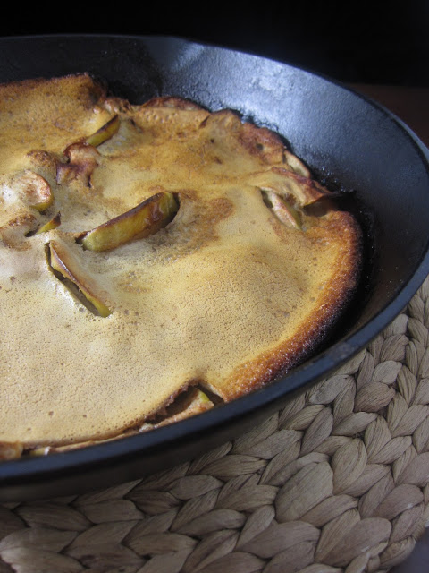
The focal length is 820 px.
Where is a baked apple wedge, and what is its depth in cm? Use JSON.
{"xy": [132, 223], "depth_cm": 41.1}
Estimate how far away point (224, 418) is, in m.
0.296
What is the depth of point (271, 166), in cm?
47.7
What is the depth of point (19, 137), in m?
0.486
